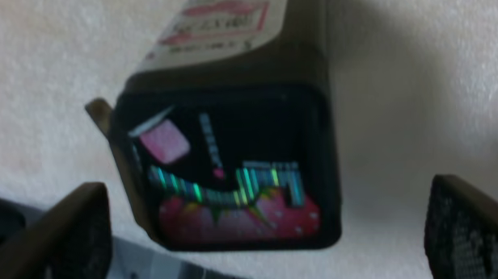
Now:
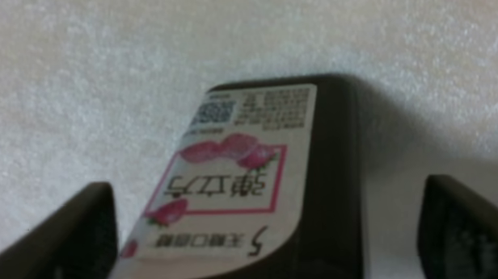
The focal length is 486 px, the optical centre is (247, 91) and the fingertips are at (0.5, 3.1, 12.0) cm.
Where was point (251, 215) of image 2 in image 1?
[242, 33]
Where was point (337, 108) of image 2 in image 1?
out of view
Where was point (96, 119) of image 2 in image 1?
[100, 20]
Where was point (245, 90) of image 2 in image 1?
out of view
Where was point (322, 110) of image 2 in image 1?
out of view
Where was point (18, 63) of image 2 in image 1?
out of view
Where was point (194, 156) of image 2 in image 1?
[193, 13]
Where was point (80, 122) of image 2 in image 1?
[84, 23]
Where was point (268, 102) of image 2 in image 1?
out of view
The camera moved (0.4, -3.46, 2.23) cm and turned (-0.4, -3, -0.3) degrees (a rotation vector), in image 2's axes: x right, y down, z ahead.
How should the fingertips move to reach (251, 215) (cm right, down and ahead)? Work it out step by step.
In image 1: (242, 33)
Lens distortion: small
Corrected for the turn = (242, 33) rotated by (0.4, 3, 0.3) degrees = (268, 30)
Disparity in y = 30 - 215 = -185 px
Pixels from centre = 30 - 91 = -61 px
Depth = (focal length * move down - pixels from centre * move ahead) / disparity = (486 * (-3.46) - (-61) * 2.23) / (-185) = (-1681.56 - (-136.03)) / (-185) = -1545.53 / (-185) = 8.4 cm
Right of the camera = (x - centre x) * depth / focal length = (251 - 247) * 8.4 / 486 = 0.1 cm
Down from the camera = (y - centre y) * depth / focal length = (215 - 91) * 8.4 / 486 = 2.1 cm
Offset = (right, down, depth) - fingertips = (0.1, 2.1, 8.4) - (0.5, 3.1, 12.0) = (-0.4, -1.0, -3.6) cm
Would closing now pinch that exact spot? no
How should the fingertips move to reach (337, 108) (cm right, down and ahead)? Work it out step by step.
In image 1: out of view, so can't triangulate
Estimated depth ~ 11.0 cm
Right of the camera = (x - centre x) * depth / focal length = (337 - 247) * 11.0 / 486 = 2.0 cm
Down from the camera = (y - centre y) * depth / focal length = (108 - 91) * 11.0 / 486 = 0.4 cm
Offset = (right, down, depth) - fingertips = (2.0, 0.4, 11.0) - (0.5, 3.1, 12.0) = (1.5, -2.7, -1.0) cm
Would closing now pinch that exact spot? no
